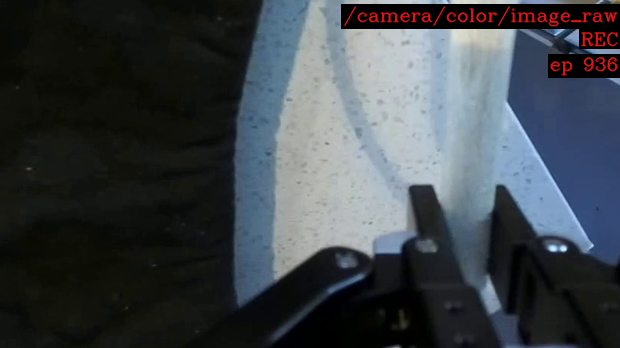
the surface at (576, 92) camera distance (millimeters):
482
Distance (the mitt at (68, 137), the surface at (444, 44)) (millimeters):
181
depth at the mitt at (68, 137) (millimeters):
234
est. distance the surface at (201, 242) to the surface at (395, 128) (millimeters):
118
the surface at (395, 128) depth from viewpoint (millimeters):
302
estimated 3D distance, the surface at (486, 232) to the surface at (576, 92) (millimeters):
394
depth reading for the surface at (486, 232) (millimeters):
149
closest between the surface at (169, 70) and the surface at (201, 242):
surface at (169, 70)
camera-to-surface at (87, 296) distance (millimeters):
268
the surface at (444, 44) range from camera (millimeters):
282
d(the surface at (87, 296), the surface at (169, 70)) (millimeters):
117
